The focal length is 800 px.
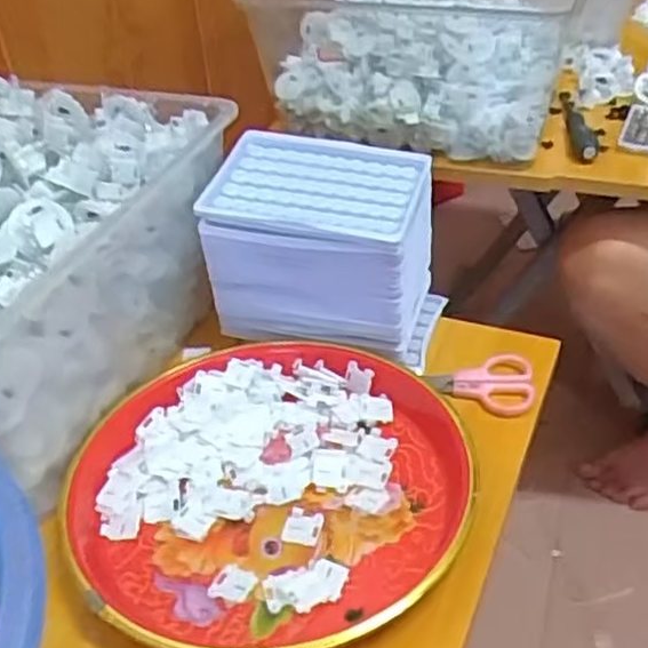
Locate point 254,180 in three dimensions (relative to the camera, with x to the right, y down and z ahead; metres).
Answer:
(-0.045, -0.093, 0.524)

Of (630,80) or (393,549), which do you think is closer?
(393,549)

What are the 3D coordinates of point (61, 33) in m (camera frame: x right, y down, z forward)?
(-0.341, -0.376, 1.065)

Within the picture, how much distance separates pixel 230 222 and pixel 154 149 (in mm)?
71

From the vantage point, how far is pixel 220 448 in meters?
0.475

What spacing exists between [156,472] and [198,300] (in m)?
0.157

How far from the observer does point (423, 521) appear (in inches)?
17.09

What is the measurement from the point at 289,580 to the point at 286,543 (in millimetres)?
28

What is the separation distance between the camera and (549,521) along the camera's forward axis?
1.018m

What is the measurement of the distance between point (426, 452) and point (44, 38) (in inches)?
33.40

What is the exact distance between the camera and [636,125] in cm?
79.2

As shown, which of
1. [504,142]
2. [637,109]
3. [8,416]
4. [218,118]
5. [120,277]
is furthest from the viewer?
[637,109]

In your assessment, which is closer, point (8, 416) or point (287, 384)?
point (8, 416)

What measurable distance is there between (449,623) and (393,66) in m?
0.556

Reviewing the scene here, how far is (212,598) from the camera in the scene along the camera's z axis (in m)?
0.403

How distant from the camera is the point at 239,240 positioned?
0.500 metres

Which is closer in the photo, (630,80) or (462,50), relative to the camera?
(462,50)

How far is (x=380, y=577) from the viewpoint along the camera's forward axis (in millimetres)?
408

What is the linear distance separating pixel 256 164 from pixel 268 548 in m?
0.251

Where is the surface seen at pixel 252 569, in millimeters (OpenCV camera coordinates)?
(-38, 128, 416)

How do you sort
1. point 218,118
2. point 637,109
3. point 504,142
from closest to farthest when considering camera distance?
point 218,118 < point 504,142 < point 637,109

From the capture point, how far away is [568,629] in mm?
914

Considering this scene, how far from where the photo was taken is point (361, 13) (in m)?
0.767
